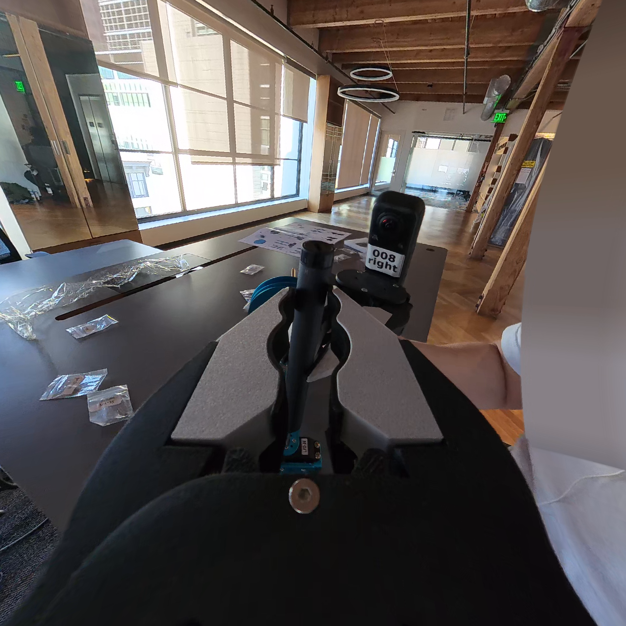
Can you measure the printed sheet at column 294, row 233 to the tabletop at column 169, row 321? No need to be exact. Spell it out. sixty-nine centimetres
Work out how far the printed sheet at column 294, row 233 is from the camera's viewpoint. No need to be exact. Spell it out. one hundred six centimetres
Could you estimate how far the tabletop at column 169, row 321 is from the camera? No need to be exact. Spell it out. forty-eight centimetres
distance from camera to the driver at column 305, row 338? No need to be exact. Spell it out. fifteen centimetres
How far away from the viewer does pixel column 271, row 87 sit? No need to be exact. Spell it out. four hundred eighty-seven centimetres
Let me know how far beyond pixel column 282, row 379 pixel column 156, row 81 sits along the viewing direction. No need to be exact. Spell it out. three hundred fourteen centimetres
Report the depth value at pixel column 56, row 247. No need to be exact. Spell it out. two hundred thirty-eight centimetres
